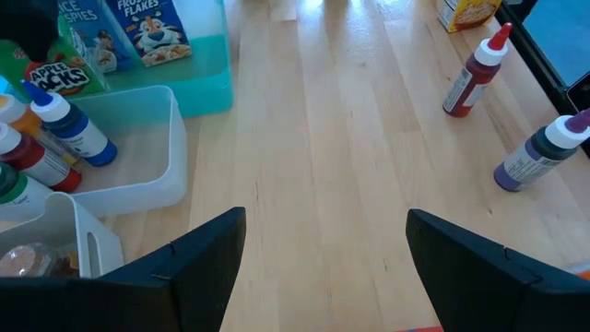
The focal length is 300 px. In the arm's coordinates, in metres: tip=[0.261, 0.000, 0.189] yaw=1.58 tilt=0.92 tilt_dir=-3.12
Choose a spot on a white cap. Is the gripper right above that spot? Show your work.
White cap: at (11, 136)
Where the gripper would land: (312, 305)
Gap right in the image: about -0.276 m
Gap up in the image: about 0.129 m
Image right, in the arm's axes = (cos(yaw), sin(yaw)) = (cos(1.58), sin(1.58)) = (-0.009, 1.000)
Image up, in the arm's axes = (-sin(yaw), cos(yaw)) = (-1.000, -0.009)
Move = gap right * image right + gap up * image up = -0.276 * (-0.009, 1.000) + 0.129 * (-1.000, -0.009) = (-0.127, -0.277) m
Goal = tip + move = (0.261, 0.000) + (-0.127, -0.277) = (0.134, -0.277) m
Length of the move = sqrt((-0.127)^2 + (-0.277)^2) = 0.305 m
Lined up (within 0.02 m)? 0.305 >= 0.02, so no
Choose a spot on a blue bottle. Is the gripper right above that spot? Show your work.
Blue bottle: at (64, 119)
Where the gripper would land: (312, 305)
Gap right in the image: about -0.245 m
Gap up in the image: about 0.157 m
Image right, in the arm's axes = (cos(yaw), sin(yaw)) = (cos(1.58), sin(1.58)) = (-0.009, 1.000)
Image up, in the arm's axes = (-sin(yaw), cos(yaw)) = (-1.000, -0.009)
Move = gap right * image right + gap up * image up = -0.245 * (-0.009, 1.000) + 0.157 * (-1.000, -0.009) = (-0.155, -0.246) m
Goal = tip + move = (0.261, 0.000) + (-0.155, -0.246) = (0.106, -0.246) m
Length of the move = sqrt((-0.155)^2 + (-0.246)^2) = 0.291 m
Lined up (within 0.02 m)? 0.291 >= 0.02, so no
